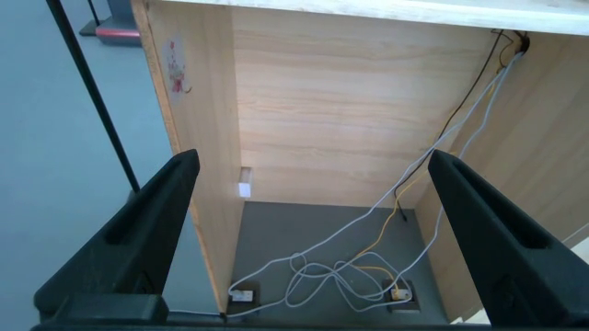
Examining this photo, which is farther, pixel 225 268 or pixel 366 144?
pixel 366 144

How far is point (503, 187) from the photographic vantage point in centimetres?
88.8

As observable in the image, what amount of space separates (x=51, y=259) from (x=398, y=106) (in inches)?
52.57

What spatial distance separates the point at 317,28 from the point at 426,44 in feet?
1.023

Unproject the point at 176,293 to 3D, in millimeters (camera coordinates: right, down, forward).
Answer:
(-411, 394, 1093)

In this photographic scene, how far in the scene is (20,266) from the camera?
112.8 centimetres

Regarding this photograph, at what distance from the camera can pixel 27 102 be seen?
5.224 feet

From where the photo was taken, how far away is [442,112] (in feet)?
3.391

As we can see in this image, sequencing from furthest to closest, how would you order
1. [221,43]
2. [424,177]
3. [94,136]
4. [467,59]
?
[94,136] > [424,177] > [467,59] > [221,43]

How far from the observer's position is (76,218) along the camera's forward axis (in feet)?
4.117

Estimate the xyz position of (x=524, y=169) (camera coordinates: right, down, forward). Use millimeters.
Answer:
(600, -30, 822)

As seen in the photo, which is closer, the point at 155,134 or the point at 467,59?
the point at 467,59

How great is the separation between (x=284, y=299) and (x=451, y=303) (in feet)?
1.929

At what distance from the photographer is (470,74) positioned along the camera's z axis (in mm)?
934

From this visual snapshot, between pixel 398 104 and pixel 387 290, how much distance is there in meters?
0.669

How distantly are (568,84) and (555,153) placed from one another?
158 millimetres

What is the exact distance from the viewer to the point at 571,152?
703 mm

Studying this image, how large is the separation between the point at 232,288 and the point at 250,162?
46.1 centimetres

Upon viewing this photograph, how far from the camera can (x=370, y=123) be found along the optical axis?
1.063m

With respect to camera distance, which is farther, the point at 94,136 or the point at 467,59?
the point at 94,136

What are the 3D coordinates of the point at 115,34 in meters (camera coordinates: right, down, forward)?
(-1.057, -0.865, 1.829)

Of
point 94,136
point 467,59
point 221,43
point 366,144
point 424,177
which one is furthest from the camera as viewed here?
point 94,136

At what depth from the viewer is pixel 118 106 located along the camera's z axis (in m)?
1.598
